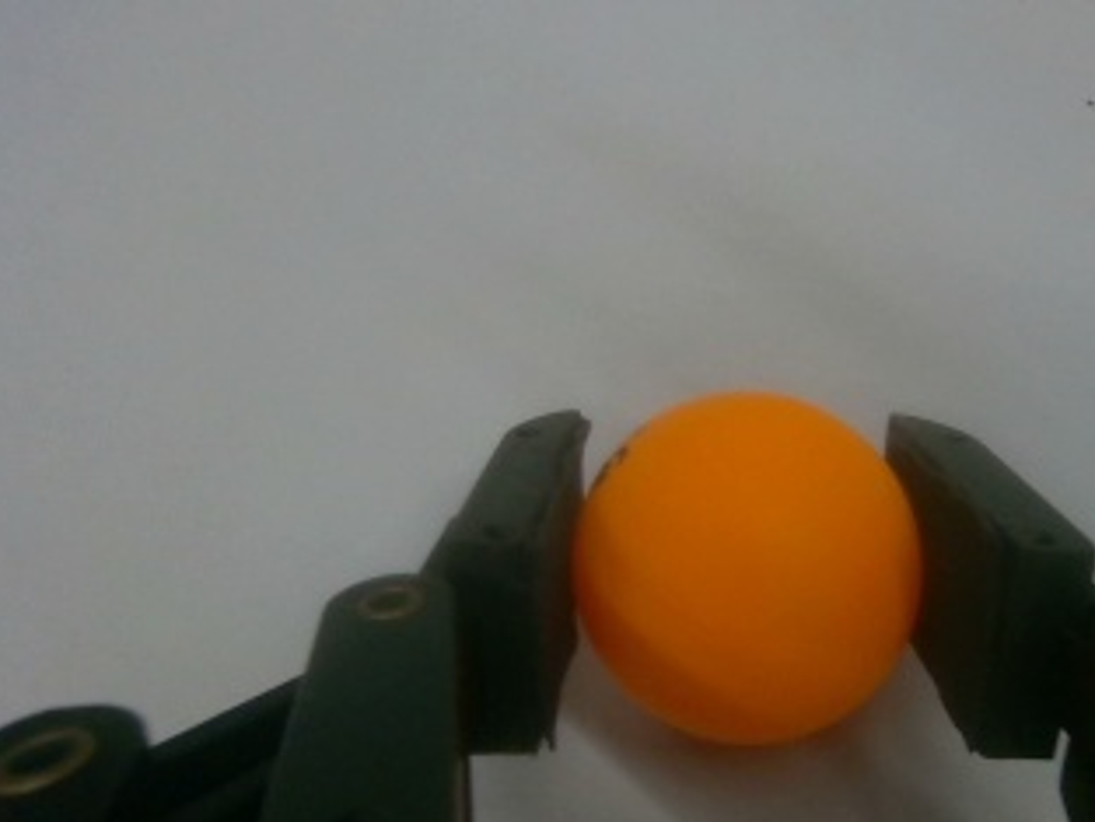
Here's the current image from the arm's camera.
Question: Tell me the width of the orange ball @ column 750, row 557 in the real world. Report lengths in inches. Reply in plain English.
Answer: The orange ball @ column 750, row 557 is approximately 1.4 inches in width.

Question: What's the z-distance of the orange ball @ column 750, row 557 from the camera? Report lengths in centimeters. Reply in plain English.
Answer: The orange ball @ column 750, row 557 appears at a camera distance of 7.3 centimeters.

